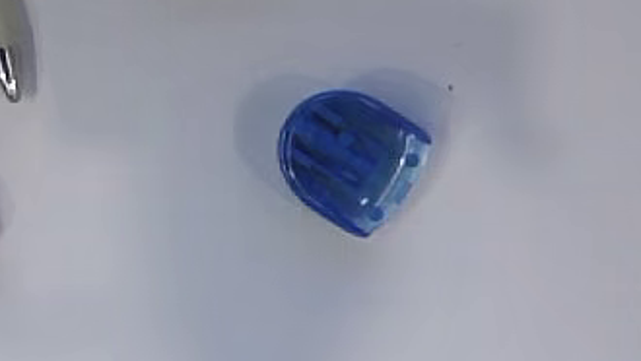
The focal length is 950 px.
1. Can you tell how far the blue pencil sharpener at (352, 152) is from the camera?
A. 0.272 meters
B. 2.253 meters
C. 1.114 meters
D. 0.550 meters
A
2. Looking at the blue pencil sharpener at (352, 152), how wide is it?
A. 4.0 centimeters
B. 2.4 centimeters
A
